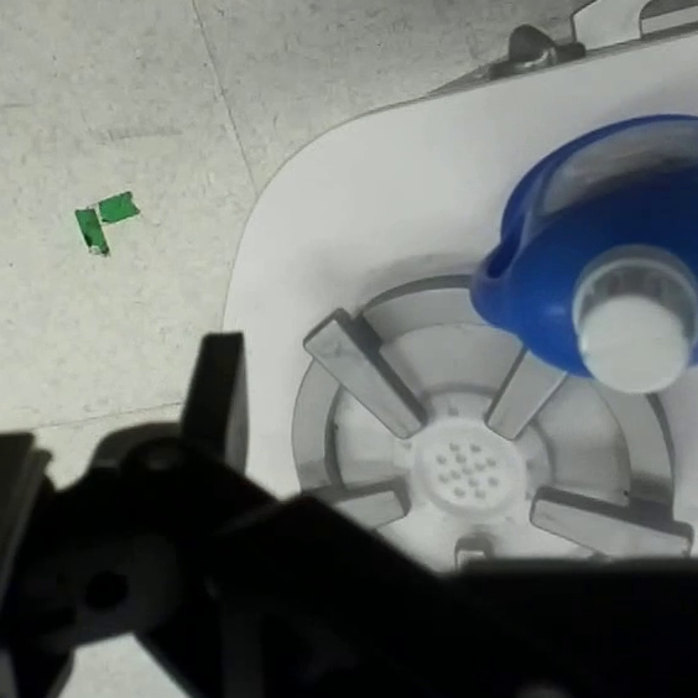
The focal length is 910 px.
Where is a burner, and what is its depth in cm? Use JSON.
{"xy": [468, 449], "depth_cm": 30.5}
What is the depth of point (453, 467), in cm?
30.9
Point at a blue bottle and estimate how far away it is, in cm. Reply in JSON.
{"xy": [623, 276], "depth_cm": 16.9}
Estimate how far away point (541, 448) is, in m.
0.296
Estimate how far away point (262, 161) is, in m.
0.804
